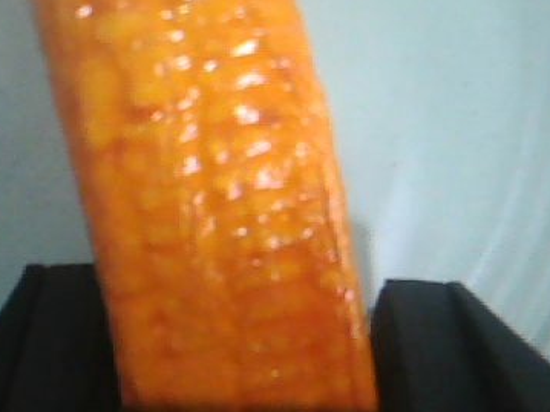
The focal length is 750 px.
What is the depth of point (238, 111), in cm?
9.0
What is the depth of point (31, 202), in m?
0.123
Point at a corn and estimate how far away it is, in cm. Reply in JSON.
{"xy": [186, 101], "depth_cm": 8.9}
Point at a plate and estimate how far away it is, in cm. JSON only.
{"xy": [524, 54], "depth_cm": 14.0}
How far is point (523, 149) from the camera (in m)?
0.142
